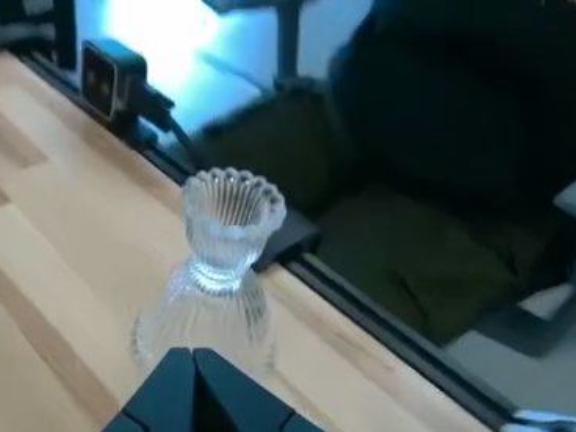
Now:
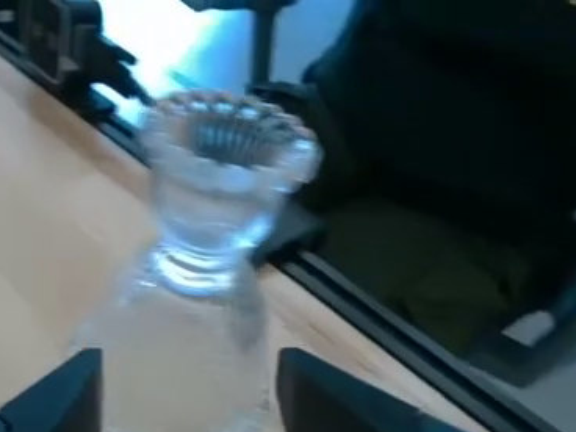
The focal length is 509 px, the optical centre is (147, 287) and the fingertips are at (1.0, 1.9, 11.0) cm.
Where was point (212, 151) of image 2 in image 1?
[222, 213]
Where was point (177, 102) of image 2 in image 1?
[202, 179]
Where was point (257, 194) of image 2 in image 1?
[250, 239]
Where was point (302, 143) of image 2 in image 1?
[279, 205]
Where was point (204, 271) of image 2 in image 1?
[222, 280]
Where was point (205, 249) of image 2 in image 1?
[222, 268]
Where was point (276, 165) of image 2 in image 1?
[261, 221]
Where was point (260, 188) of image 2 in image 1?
[252, 236]
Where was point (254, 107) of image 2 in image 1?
[250, 180]
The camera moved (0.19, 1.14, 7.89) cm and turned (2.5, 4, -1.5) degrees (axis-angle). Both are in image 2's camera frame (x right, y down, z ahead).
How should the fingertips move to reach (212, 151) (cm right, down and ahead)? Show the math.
Same point in image 1: (222, 213)
Lens distortion: small
Without the rotation = (222, 213) rotated by (-2.5, -4, 1.5) degrees = (187, 238)
Disparity in y = 238 − 151 = 87 px
Pixels from centre = 238 − 287 = -49 px
Depth = (focal length × move down − pixels from centre × move ahead) / disparity = (509 × 1.14 − (-49) × 7.89) / 87 = (580.26 − (-386.61)) / 87 = 966.87 / 87 = 11.1 cm
Right of the camera = (x − centre x) × depth / focal length = (212 − 147) × 11.1 / 509 = 1.4 cm
Down from the camera = (y − centre y) × depth / focal length = (151 − 287) × 11.1 / 509 = -3.0 cm
From the fingertips = (right, down, depth) − fingertips = (1.4, -3.0, 11.1) − (1.0, 1.9, 11.0) = (0.4, -4.9, 0.1) cm
Is that point where the fingertips would close? no
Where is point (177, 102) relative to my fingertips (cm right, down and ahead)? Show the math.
Same point in image 1: (202, 179)
Lens distortion: small
Without the rotation = (202, 179) rotated by (-2.5, -4, 1.5) degrees = (168, 204)
Disparity in y = 204 − 102 = 102 px
Pixels from centre = 204 − 287 = -83 px
Depth = (focal length × move down − pixels from centre × move ahead) / disparity = (509 × 1.14 − (-83) × 7.89) / 102 = (580.26 − (-654.87)) / 102 = 1235.13 / 102 = 12.1 cm
Right of the camera = (x − centre x) × depth / focal length = (177 − 147) × 12.1 / 509 = 0.7 cm
Down from the camera = (y − centre y) × depth / focal length = (102 − 287) × 12.1 / 509 = -4.4 cm
From the fingertips = (right, down, depth) − fingertips = (0.7, -4.4, 12.1) − (1.0, 1.9, 11.0) = (-0.3, -6.3, 1.1) cm
Is that point where the fingertips would close? no
